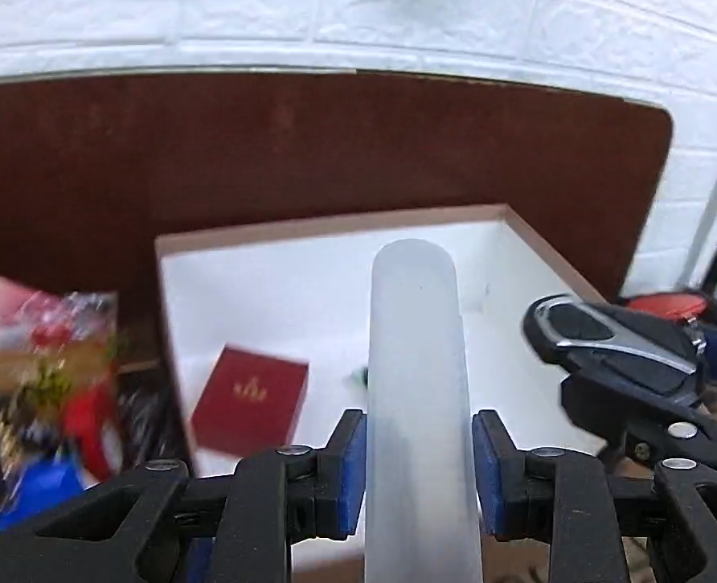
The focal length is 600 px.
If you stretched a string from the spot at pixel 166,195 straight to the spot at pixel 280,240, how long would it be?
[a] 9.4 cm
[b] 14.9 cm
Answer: [a]
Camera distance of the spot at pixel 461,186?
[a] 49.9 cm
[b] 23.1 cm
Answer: [a]
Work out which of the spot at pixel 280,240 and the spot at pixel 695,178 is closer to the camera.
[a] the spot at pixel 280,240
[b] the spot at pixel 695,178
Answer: [a]
